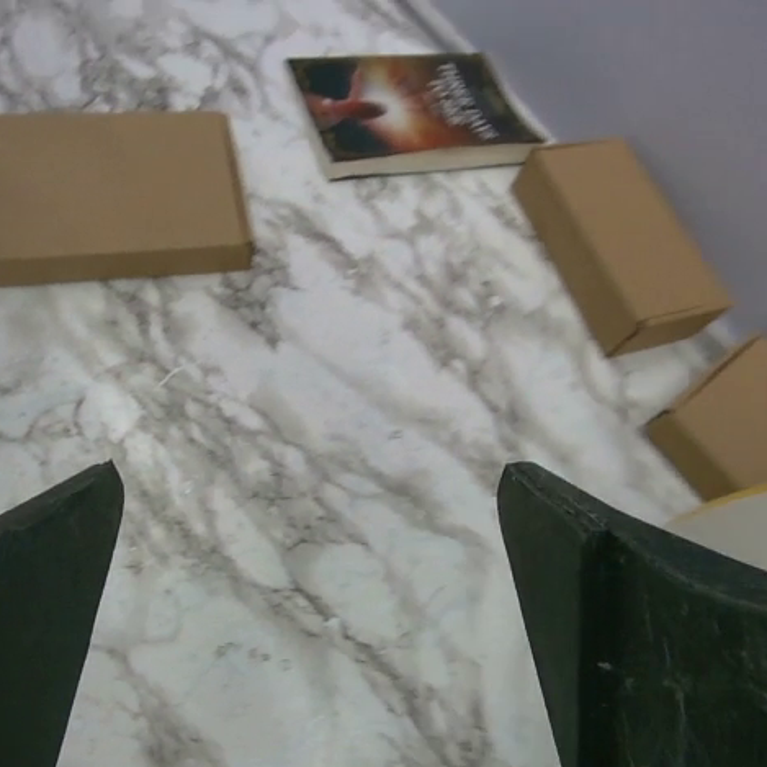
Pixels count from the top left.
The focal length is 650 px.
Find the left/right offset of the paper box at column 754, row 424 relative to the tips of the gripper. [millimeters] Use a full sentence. To be in line with the paper box at column 754, row 424, the fingertips should slide 317 mm right.
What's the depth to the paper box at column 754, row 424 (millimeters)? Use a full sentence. Seen from the camera, the paper box at column 754, row 424 lies at a depth of 470 mm.
